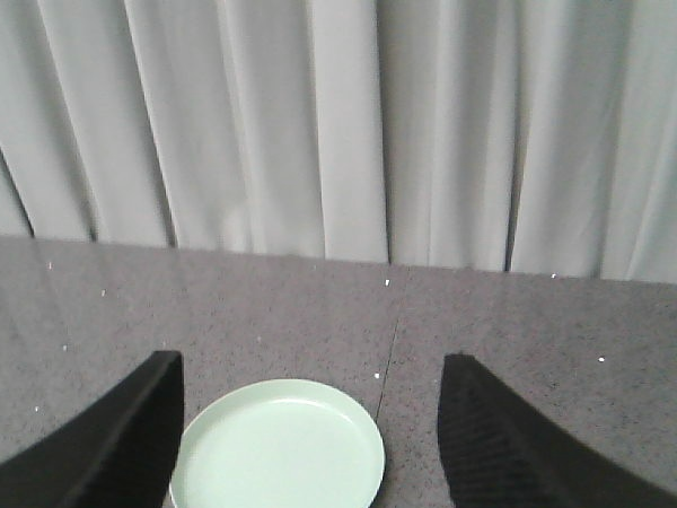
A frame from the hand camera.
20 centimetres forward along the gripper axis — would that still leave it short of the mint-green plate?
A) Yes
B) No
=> A
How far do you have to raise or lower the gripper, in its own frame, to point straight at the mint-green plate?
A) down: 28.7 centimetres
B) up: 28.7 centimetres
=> A
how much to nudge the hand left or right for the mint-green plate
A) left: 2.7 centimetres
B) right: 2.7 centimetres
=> A
